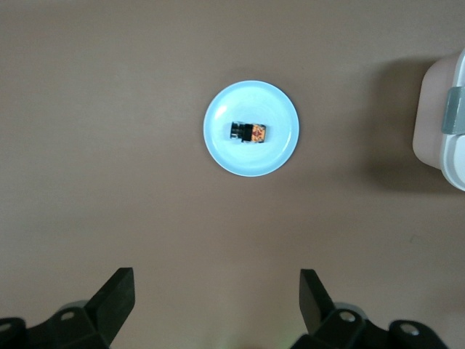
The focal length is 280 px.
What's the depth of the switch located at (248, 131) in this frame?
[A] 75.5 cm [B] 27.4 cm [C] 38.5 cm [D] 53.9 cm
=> [D] 53.9 cm
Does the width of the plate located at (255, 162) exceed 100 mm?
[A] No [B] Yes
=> [B] Yes
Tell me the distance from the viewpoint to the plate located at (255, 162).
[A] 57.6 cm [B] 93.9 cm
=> [A] 57.6 cm
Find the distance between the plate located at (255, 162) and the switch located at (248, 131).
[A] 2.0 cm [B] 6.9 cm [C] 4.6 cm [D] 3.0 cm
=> [B] 6.9 cm
